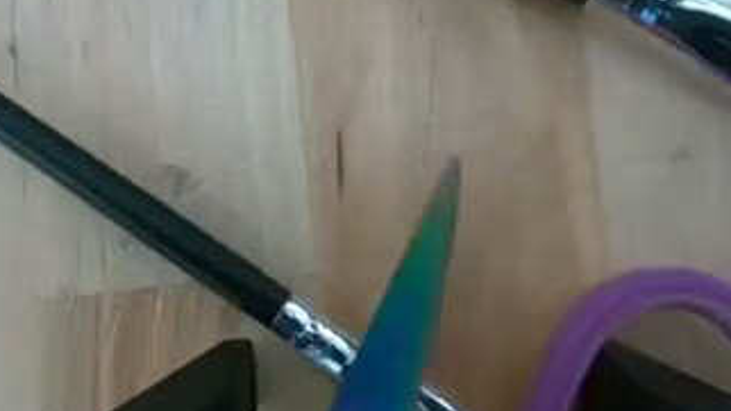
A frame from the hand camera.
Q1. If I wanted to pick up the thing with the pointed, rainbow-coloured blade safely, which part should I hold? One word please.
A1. Handle

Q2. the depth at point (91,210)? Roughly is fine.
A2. 104 millimeters

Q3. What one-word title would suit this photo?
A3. Tools

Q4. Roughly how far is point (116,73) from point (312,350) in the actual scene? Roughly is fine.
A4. 48 millimeters

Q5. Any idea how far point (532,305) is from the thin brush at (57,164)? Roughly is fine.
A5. 68 millimeters

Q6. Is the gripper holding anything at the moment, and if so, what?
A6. Nothing, it looks open

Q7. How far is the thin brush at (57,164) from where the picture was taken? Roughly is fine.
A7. 99 millimeters

